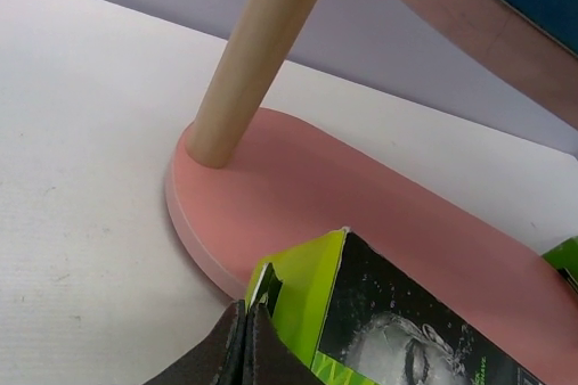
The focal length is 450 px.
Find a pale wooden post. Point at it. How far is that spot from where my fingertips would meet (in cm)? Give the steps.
Where the fingertips would meet: at (251, 310), depth ≈ 14.9 cm
Pale wooden post: at (247, 73), depth ≈ 22.6 cm
Ahead = object depth - fingertip depth = 22.6 - 14.9 = 7.7 cm
Right of the fingertips ≈ -0.4 cm
Down from the fingertips ≈ -11.1 cm
Total distance = sqrt(ahead^2 + right^2 + down^2) = sqrt(7.7^2 + (-0.4)^2 + (-11.1)^2) = 13.5 cm
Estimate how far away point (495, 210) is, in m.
0.486
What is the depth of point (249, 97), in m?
0.238
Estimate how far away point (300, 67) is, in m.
0.463
